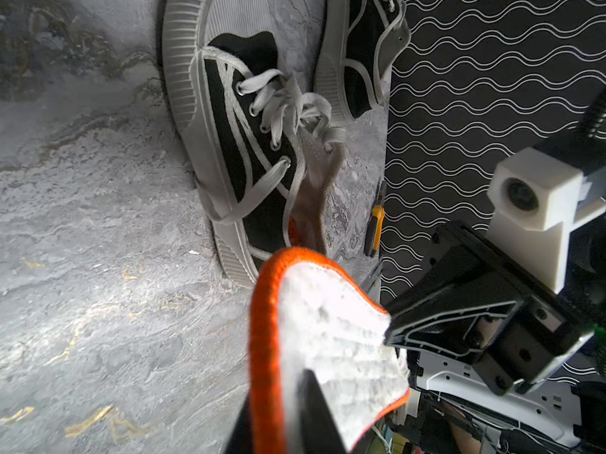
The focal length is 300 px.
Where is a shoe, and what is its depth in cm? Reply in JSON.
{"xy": [367, 34], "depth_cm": 34.0}
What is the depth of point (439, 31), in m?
0.65
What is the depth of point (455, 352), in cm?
21.2
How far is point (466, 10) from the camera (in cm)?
61.6
